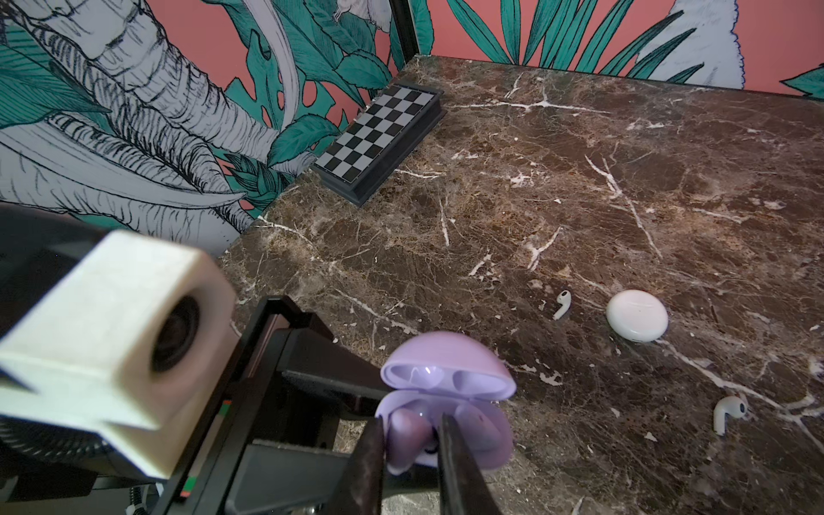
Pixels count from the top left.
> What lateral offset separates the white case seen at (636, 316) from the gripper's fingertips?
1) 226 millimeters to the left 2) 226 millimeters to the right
2)
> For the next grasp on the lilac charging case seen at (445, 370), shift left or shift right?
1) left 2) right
2)
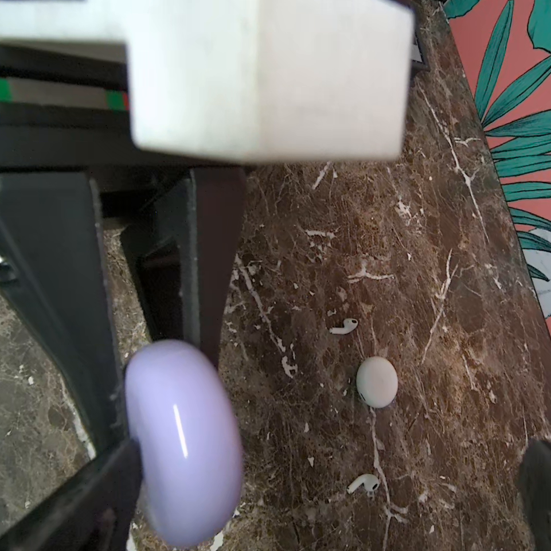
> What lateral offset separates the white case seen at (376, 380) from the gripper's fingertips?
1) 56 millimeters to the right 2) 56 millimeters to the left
1)
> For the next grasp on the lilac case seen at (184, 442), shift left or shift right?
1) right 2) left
2)
